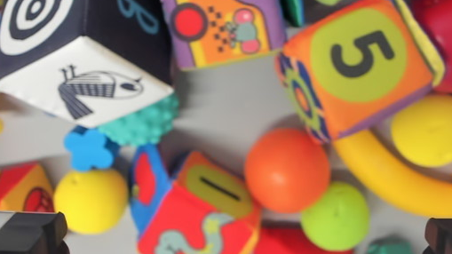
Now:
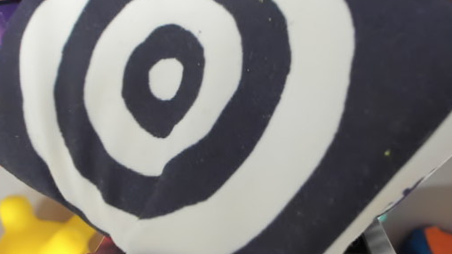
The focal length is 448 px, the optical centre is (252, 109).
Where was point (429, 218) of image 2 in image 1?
[198, 146]
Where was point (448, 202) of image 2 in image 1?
[211, 141]
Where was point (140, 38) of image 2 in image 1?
out of view
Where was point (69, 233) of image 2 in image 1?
out of view
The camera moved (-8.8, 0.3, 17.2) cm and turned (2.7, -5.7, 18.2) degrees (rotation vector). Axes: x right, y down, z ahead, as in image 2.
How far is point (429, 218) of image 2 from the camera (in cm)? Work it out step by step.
In image 1: (198, 146)
Lens distortion: small
Corrected for the turn = (198, 146) rotated by (-2.7, 5.7, -18.2) degrees = (259, 175)
Parallax in x = 259 - 429 = -170 px
Pixels from centre = 259 - 252 = 7 px
Depth = (focal length × move right - pixels from centre × move ahead) / parallax = (448 × (-8.8) - 7 × 17.2) / (-170) = (-3942.4 - 120.4) / (-170) = -4062.8 / (-170) = 23.9 cm
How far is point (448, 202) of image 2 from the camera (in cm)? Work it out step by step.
In image 1: (211, 141)
Lens distortion: small
Corrected for the turn = (211, 141) rotated by (-2.7, 5.7, -18.2) degrees = (270, 166)
Parallax in x = 270 - 448 = -178 px
Pixels from centre = 270 - 252 = 18 px
Depth = (focal length × move right - pixels from centre × move ahead) / parallax = (448 × (-8.8) - 18 × 17.2) / (-178) = (-3942.4 - 309.6) / (-178) = -4252 / (-178) = 23.9 cm
